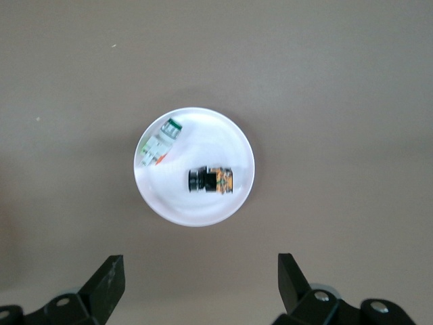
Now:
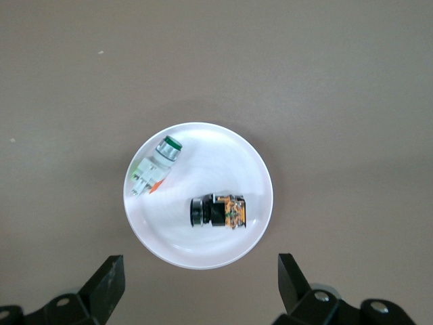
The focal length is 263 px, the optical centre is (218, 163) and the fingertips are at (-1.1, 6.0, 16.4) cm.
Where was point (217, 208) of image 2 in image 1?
[210, 178]
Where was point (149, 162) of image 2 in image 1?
[155, 139]
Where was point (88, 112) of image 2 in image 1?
[102, 96]
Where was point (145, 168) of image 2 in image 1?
[152, 144]
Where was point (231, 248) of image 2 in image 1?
[221, 209]
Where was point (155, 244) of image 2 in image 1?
[160, 205]
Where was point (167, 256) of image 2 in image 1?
[169, 216]
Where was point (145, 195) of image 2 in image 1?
[151, 166]
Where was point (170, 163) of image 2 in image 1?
[172, 140]
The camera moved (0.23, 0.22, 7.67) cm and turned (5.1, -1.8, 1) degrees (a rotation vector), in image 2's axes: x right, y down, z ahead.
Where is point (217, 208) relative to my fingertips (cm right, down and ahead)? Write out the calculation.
In image 1: (210, 178)
Lens distortion: small
Corrected for the turn = (210, 178) rotated by (-5.1, 1.8, -1) degrees = (219, 202)
Disparity in y = 202 - 208 = -6 px, too small to triangulate
Depth ≈ 31.0 cm
Right of the camera = (x - centre x) · depth / focal length = (217 - 218) · 31.0 / 263 = -0.1 cm
Down from the camera = (y - centre y) · depth / focal length = (208 - 163) · 31.0 / 263 = 5.3 cm
From the fingertips = (right, down, depth) - fingertips = (-0.1, 5.3, 31.0) - (-1.1, 6.0, 16.4) = (1.0, -0.7, 14.6) cm
Between the fingers? no
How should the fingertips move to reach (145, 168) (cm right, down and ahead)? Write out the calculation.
In image 1: (152, 144)
Lens distortion: small
Corrected for the turn = (152, 144) rotated by (-5.1, 1.8, -1) degrees = (161, 169)
Disparity in x = 161 - 145 = 16 px
Pixels from centre = 161 - 218 = -57 px
Depth = (focal length · move right - pixels from centre · move ahead) / disparity = (263 · 0.23 - (-57) · 7.67) / 16 = (60.49 - (-437.19)) / 16 = 497.68 / 16 = 31.1 cm
Right of the camera = (x - centre x) · depth / focal length = (145 - 218) · 31.1 / 263 = -8.6 cm
Down from the camera = (y - centre y) · depth / focal length = (168 - 163) · 31.1 / 263 = 0.6 cm
From the fingertips = (right, down, depth) - fingertips = (-8.6, 0.6, 31.1) - (-1.1, 6.0, 16.4) = (-7.5, -5.4, 14.7) cm
Between the fingers? no
